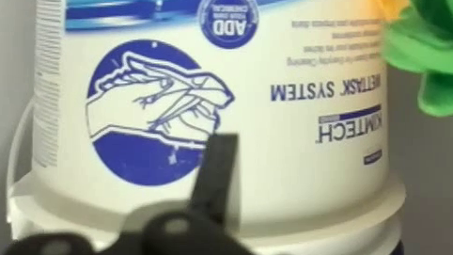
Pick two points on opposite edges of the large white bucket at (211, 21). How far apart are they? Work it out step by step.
True size ≈ 14.9 cm
Edge pixels: (37, 47), (385, 83)
Size in the image = √((385 − 37)² + (83 − 47)²) = 350 px
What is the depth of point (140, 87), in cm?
26.2
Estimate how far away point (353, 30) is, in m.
0.285
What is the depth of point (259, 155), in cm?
26.6
